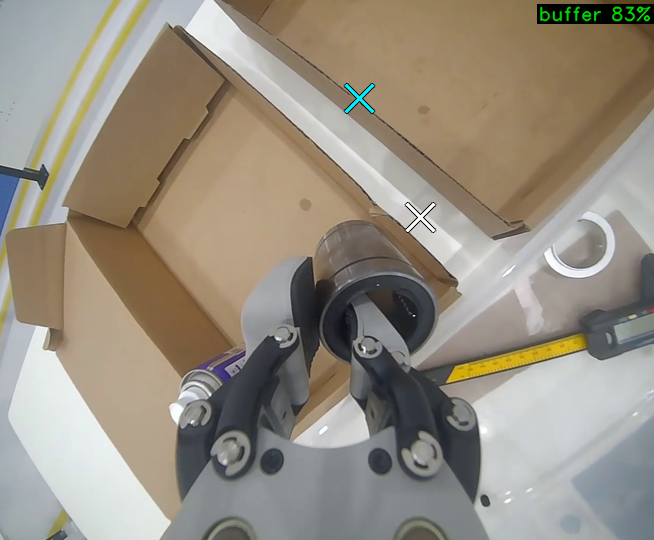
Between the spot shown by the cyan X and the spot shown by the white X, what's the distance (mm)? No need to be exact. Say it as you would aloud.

One hundred twenty-one millimetres

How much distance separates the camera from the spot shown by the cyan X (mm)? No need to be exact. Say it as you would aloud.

Two hundred thirty-one millimetres

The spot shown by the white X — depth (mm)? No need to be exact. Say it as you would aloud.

Two hundred twenty-three millimetres

